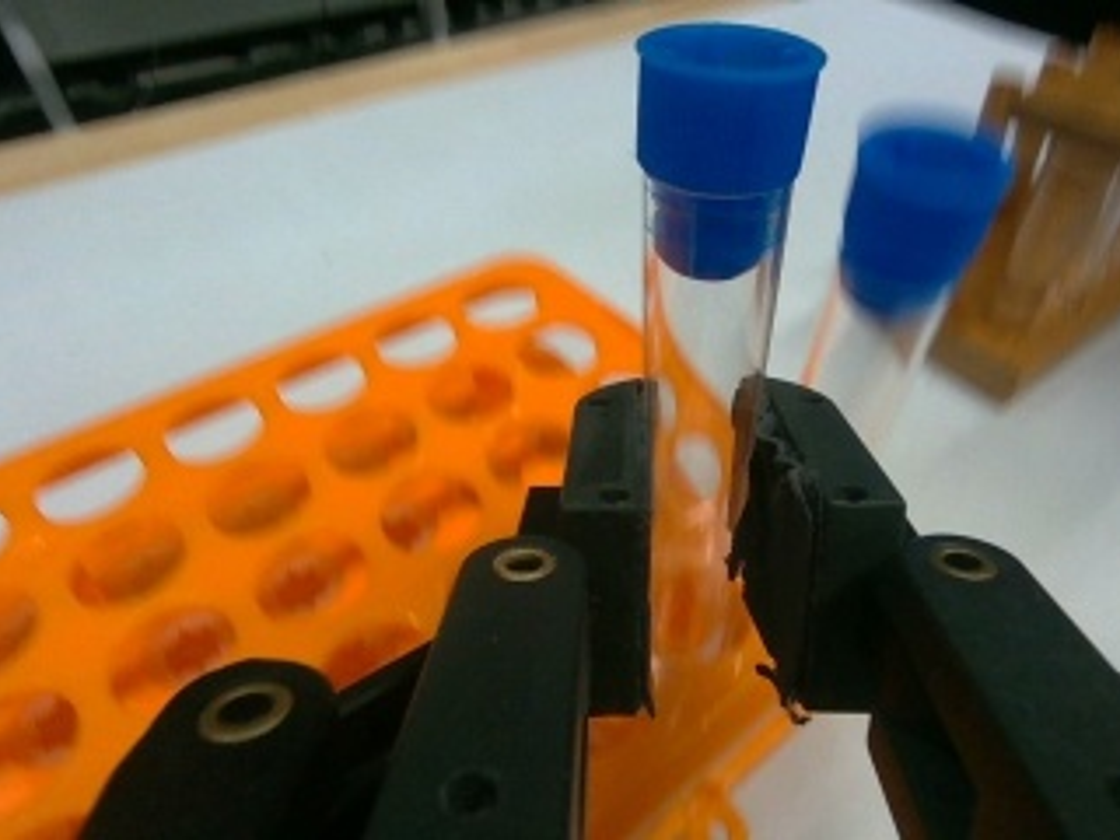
If this photo were flipped top-to-bottom, would the blue cap located at x=932, y=176 be to the left or right of the tube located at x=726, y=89?
[A] right [B] left
=> A
If a cloth is pulled across the picture starting from the left edge, which gets covered first: the blue cap located at x=932, y=176 or the tube?
[A] the blue cap [B] the tube
=> B
Were the two exactly the same model, which would appear tinier in this gripper's view, the blue cap located at x=932, y=176 or the tube?
[A] the blue cap [B] the tube
=> A
